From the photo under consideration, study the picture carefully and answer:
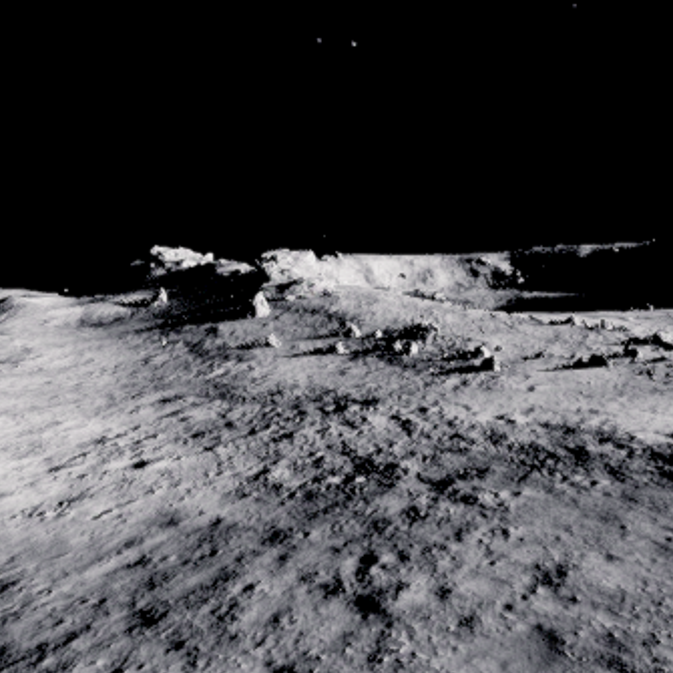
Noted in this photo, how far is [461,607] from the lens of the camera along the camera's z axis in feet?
32.2

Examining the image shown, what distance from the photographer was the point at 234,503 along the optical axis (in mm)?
19264

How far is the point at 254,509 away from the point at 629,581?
10808 millimetres

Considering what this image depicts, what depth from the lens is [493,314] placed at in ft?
255

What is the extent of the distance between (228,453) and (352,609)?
16770 millimetres

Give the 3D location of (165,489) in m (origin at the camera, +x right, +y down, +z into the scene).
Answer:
(-5.44, 4.95, 21.50)

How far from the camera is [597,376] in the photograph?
3840 cm

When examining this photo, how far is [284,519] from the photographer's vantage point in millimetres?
16940

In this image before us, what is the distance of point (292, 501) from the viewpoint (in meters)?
18.7

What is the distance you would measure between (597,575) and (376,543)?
4812 mm

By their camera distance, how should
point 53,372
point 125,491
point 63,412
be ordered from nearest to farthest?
point 125,491, point 63,412, point 53,372

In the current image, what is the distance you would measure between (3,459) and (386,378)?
81.0ft

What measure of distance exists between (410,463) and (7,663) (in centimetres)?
1424

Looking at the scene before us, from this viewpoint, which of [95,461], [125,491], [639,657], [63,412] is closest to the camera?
[639,657]

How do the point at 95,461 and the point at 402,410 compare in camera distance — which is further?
the point at 402,410

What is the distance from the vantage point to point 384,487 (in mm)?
19321

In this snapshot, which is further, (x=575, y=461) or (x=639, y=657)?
(x=575, y=461)

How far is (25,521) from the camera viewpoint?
18764mm

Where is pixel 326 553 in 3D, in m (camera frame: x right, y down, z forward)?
(-0.16, 4.49, 13.57)

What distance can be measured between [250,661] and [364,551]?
473 centimetres

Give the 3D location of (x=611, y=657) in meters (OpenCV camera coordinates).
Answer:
(3.30, 3.83, 7.67)

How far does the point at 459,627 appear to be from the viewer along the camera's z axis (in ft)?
29.9

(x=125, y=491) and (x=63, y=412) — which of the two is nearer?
(x=125, y=491)
